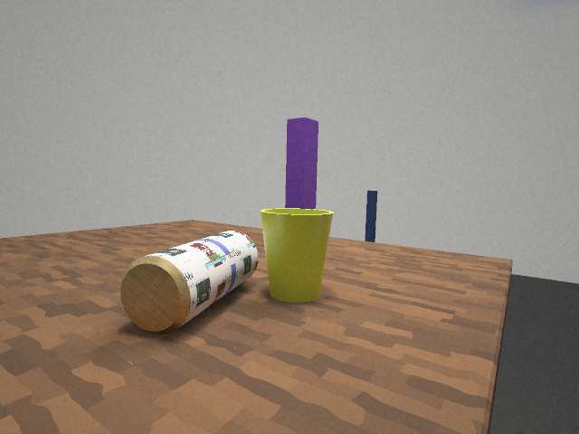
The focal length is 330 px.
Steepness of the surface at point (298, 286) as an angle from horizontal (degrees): 83
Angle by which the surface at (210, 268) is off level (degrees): 63
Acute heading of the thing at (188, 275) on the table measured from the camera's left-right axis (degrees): 75
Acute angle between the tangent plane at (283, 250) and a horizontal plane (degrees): 83
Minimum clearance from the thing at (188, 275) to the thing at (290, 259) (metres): 0.015
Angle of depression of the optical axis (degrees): 6
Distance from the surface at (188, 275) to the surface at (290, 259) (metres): 0.091
